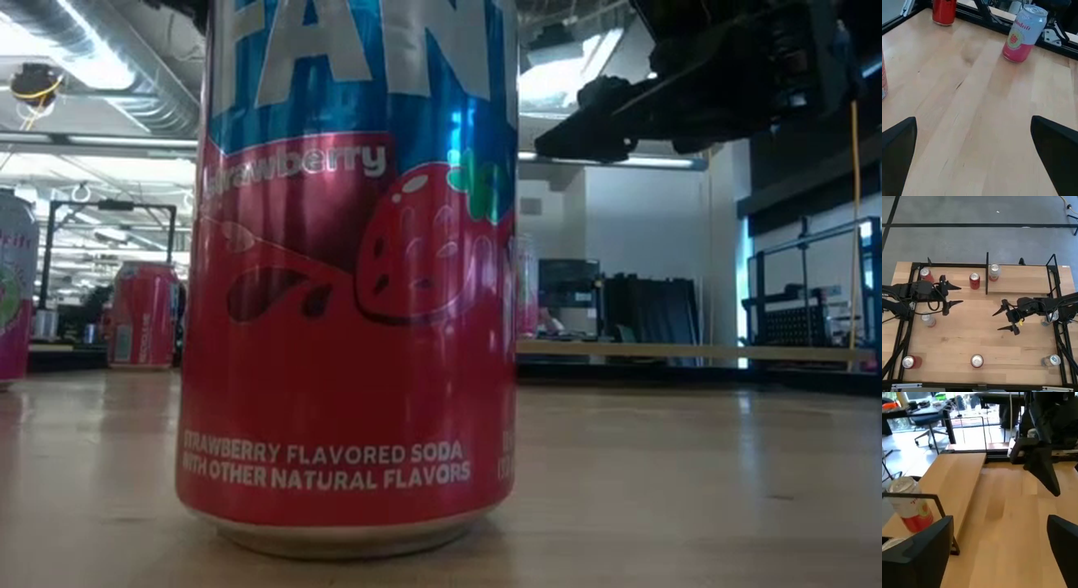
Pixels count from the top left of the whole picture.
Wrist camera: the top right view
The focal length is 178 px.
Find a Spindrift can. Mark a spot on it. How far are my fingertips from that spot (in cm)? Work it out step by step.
Where the fingertips would meet: at (971, 127), depth ≈ 10.9 cm
Spindrift can: at (1024, 33), depth ≈ 38.5 cm
Forward = object depth - fingertip depth = 38.5 - 10.9 = 27.6 cm
Right of the fingertips ≈ 14.4 cm
Down from the fingertips ≈ -15.9 cm
Distance = sqrt(forward^2 + right^2 + down^2) = sqrt(27.6^2 + 14.4^2 + (-15.9)^2) = 35.0 cm
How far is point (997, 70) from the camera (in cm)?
40.9
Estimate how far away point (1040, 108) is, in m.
0.350
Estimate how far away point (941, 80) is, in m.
0.354
